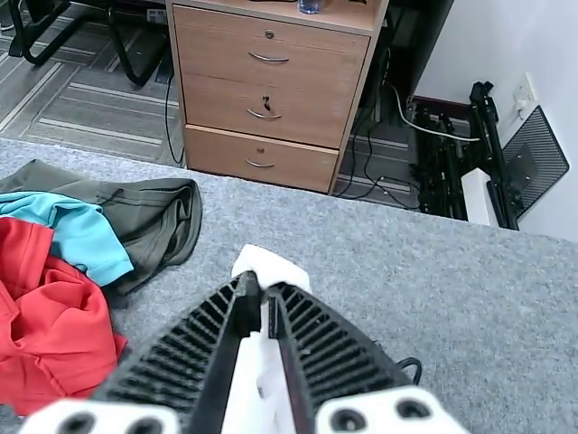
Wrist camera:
* **camera depth of the red shirt located at column 45, row 316:** 32.4 centimetres
* **closest to lens, the spot at column 206, row 156 or the cyan shirt located at column 73, row 231:** The cyan shirt located at column 73, row 231
* **the olive shirt located at column 145, row 212 z-depth:** 43.9 centimetres
